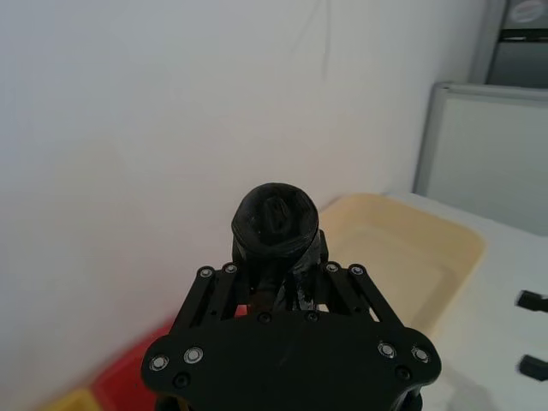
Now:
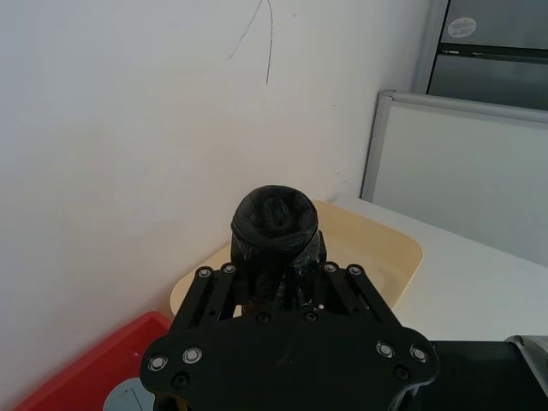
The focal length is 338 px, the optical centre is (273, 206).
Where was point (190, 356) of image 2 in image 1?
on the gripper
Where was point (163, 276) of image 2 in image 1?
hidden
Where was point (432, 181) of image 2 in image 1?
[493, 175]
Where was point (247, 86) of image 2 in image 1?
[304, 82]
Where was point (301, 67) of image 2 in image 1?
[356, 61]
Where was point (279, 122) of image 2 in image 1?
[334, 116]
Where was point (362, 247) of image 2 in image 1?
[418, 239]
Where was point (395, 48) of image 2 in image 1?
[451, 37]
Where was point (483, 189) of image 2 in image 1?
out of view
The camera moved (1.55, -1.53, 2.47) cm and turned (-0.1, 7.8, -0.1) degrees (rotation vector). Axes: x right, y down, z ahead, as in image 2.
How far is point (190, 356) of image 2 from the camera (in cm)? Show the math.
In image 1: it moves with the camera, so can't triangulate
Depth ≈ 9.8 cm
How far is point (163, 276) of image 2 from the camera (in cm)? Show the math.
In image 1: hidden, so can't triangulate
Depth ≈ 46.0 cm
